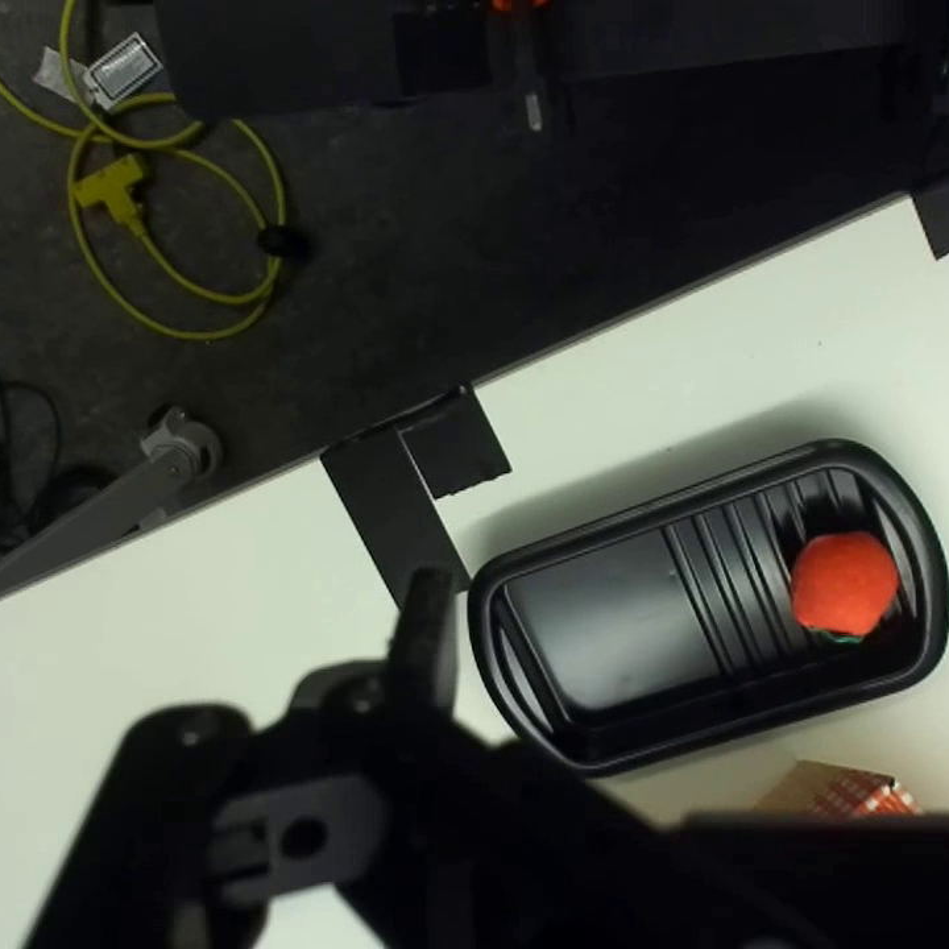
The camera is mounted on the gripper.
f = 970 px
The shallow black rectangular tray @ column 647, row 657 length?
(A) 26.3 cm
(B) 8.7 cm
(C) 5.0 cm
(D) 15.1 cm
(A)

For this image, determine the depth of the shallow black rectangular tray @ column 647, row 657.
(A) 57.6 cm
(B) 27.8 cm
(A)

